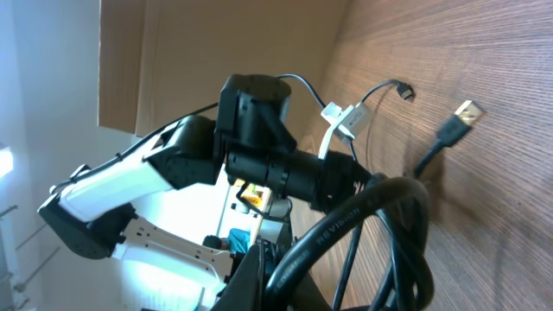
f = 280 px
Q: What's the difference between how far the white adapter at <344, 117> is and how far the gold-tipped plug at <467, 112> is from the camera? Give it in inches.
A: Roughly 2.3 in.
Q: If you stretched a string from the surface at <92, 101> straight to the surface at <473, 174>, how long would it be? Give it in inches.
A: Roughly 104.6 in.
Q: how far past the surface at <435, 220> is the surface at <92, 101>, depth-wise
Give it in inches.
A: Roughly 79.1 in.
Q: depth of the surface at <191, 15>
Give it in inches.
A: Roughly 34.3 in.
Q: How far is the surface at <54, 169> from where the picture was taken? Give it in inches.
A: Roughly 98.1 in.
Q: Give an estimate of the distance between the white adapter at <344, 117> and the gold-tipped plug at <467, 112>. Give it in inches.
A: Roughly 4.5 in.
Q: Which is at a greater distance from the camera, the surface at <238, 59> or the surface at <473, 174>?
A: The surface at <238, 59>.
